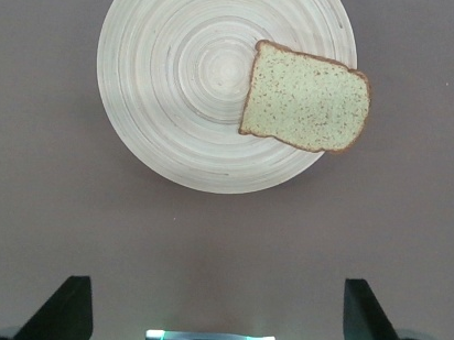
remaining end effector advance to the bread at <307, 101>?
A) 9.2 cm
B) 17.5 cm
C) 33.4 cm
C

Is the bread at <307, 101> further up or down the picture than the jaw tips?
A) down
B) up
B

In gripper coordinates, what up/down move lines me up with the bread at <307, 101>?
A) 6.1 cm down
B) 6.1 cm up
B

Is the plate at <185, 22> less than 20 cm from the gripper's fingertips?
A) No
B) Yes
A

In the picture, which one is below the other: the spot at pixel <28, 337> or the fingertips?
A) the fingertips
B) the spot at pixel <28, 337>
B

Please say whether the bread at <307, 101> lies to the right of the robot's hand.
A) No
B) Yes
B

